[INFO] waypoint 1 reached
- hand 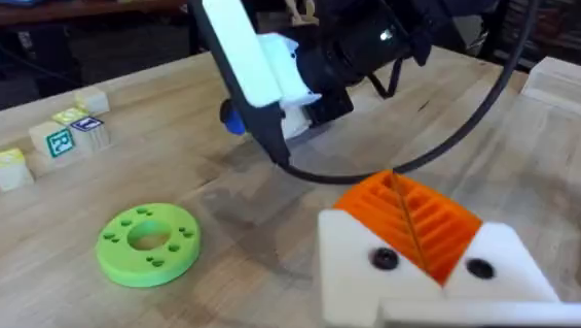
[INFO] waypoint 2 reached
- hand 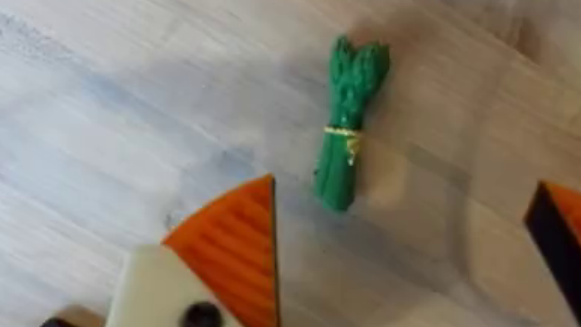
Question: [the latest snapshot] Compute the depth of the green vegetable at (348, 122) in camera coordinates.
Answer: 33.7 cm.

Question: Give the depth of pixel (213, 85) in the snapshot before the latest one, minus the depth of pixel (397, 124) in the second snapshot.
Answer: 30.3 cm.

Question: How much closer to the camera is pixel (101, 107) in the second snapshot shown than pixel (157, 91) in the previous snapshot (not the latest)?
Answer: 29.5 cm.

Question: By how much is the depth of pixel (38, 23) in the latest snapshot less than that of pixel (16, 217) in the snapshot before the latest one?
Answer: 5.3 cm.

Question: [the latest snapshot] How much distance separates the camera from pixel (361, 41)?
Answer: 35.5 cm.

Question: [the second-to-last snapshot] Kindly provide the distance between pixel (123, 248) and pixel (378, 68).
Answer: 27.9 cm.

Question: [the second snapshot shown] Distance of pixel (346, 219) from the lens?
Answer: 35.4 cm.

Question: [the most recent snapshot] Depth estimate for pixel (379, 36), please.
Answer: 35.6 cm.

